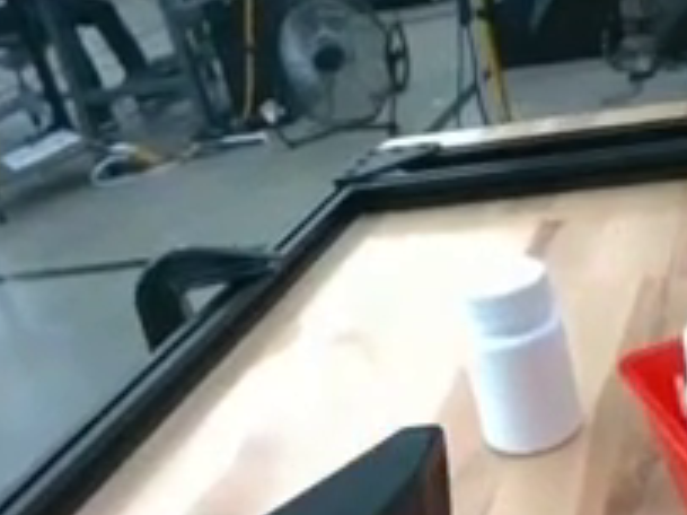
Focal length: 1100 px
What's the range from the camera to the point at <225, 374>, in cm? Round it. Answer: 58 cm
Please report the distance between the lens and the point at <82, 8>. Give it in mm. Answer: 4512 mm
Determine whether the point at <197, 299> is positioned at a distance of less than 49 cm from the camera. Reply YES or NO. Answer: NO
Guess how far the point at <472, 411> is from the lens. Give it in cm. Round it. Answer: 47 cm
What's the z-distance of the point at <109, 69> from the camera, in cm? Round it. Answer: 471 cm
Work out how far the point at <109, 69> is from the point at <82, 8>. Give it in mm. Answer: 280 mm
